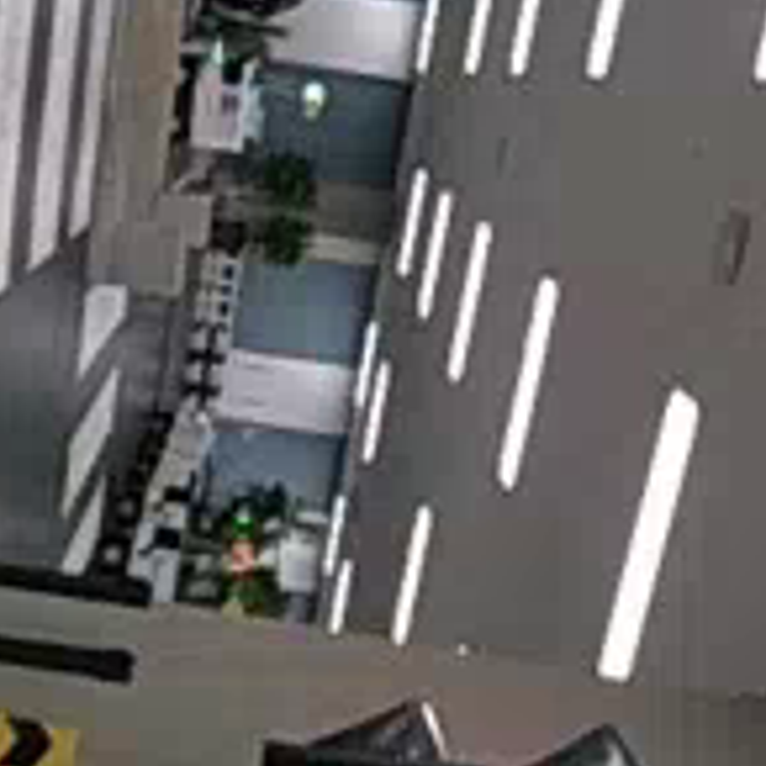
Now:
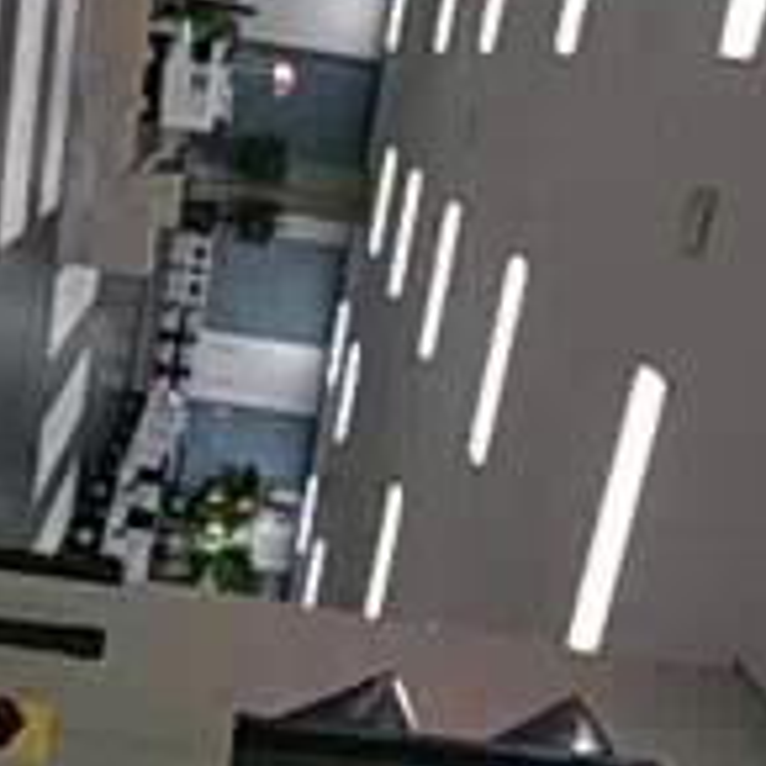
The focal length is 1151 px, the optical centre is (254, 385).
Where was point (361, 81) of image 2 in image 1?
[392, 102]
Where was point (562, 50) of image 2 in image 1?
[594, 71]
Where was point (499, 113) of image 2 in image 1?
[530, 134]
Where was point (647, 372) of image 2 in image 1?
[679, 396]
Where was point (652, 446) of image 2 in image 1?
[685, 471]
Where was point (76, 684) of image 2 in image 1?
[103, 706]
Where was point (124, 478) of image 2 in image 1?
[151, 497]
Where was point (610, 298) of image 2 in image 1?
[642, 321]
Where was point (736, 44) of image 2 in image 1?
out of view
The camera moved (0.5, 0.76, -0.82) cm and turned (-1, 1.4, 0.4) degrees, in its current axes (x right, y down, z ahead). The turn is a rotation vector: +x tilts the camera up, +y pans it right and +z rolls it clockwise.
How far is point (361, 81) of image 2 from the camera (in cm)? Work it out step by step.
Match in image 1: (392, 102)
Lens distortion: small
With the camera's turn undone = (392, 102) rotated by (1, -1.4, -0.4) degrees = (362, 81)
Shift in x = 362 − 361 = 1 px, too small to triangulate
Depth ≈ 1430.6 cm
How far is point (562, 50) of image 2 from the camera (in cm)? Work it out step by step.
Match in image 1: (594, 71)
Lens distortion: small
With the camera's turn undone = (594, 71) rotated by (1, -1.4, -0.4) degrees = (563, 49)
Shift in x = 563 − 562 = 1 px, too small to triangulate
Depth ≈ 643.6 cm
